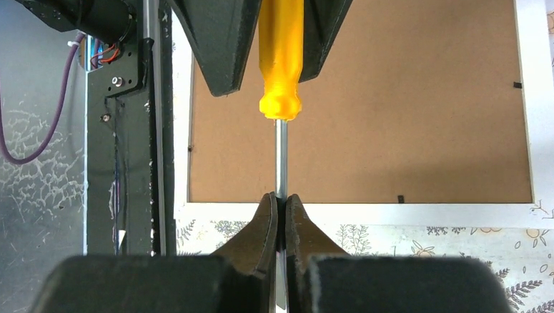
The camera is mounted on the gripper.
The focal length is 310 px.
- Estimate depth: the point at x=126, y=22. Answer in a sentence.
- The point at x=126, y=22 appears at a camera distance of 42.5cm.
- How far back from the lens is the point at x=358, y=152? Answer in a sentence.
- In camera coordinates, the point at x=358, y=152 has a depth of 27.1cm.
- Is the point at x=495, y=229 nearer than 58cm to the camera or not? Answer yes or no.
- Yes
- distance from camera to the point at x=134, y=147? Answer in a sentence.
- The point at x=134, y=147 has a depth from the camera of 41.5cm.
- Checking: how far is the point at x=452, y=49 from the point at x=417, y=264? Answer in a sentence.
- The point at x=452, y=49 and the point at x=417, y=264 sit about 26.9cm from each other.
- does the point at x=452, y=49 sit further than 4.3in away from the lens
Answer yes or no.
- Yes
